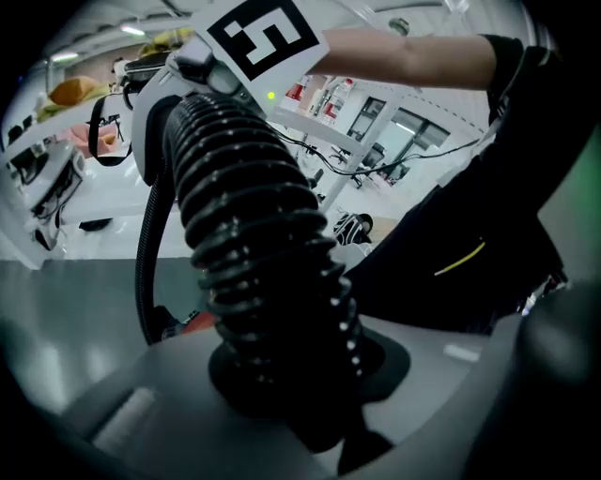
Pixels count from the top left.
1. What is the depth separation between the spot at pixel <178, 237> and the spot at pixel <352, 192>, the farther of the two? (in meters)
That's about 2.10 m.
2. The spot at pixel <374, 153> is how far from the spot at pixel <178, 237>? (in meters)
Looks like 3.87 m.
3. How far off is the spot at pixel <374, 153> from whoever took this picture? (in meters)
Approximately 2.89 m.
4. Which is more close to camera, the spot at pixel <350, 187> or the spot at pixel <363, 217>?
The spot at pixel <363, 217> is closest.
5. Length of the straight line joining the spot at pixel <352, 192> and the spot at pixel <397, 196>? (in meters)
Roughly 1.27 m.
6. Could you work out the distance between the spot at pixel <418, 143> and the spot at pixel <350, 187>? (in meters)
It's about 2.42 m.
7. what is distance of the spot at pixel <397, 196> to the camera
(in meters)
The camera is 3.04 m from the spot at pixel <397, 196>.
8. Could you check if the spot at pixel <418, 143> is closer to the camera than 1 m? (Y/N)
N
